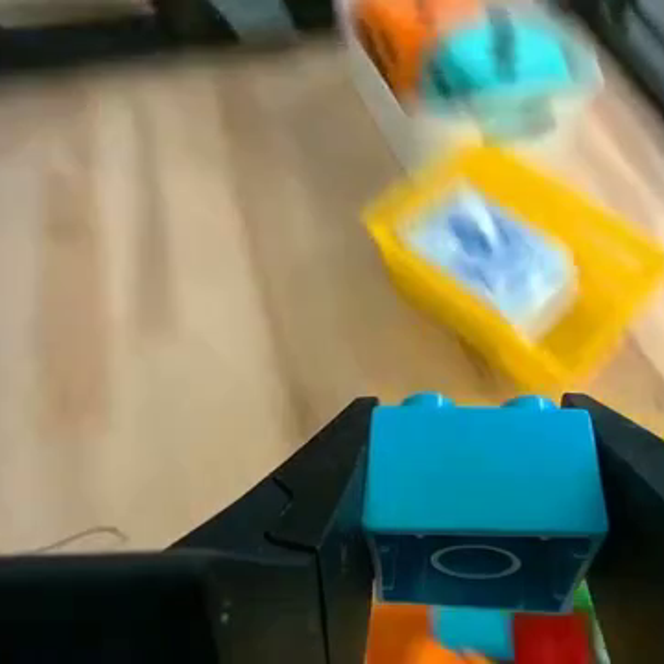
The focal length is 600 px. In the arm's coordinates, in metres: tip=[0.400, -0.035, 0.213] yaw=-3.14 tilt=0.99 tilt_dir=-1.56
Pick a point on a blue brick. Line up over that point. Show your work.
Blue brick: pixel (480, 469)
Spot straight below the gripper: (447, 627)
Offset right in the picture ≈ -0.003 m
Offset up in the picture ≈ -0.016 m (measured parallel to the ground, though from here the point appears above the landing spot)
Picture right, in the arm's axes = (cos(yaw), sin(yaw)) = (cos(-3.14), sin(-3.14)) = (-1.000, -0.002)
Picture up, in the arm's axes = (-sin(yaw), cos(yaw)) = (0.002, -1.000)
Move = offset right × picture right + offset up × picture up = -0.003 × (-1.000, -0.002) + (-0.016) × (0.002, -1.000) = (0.003, 0.016) m
New position = tip + move = (0.400, -0.035) + (0.003, 0.016) = (0.403, -0.019) m
Distance to move = √(0.003² + 0.016²) = 0.016 m
Already lined up (within 0.02 m)? 0.016 < 0.02, so yes
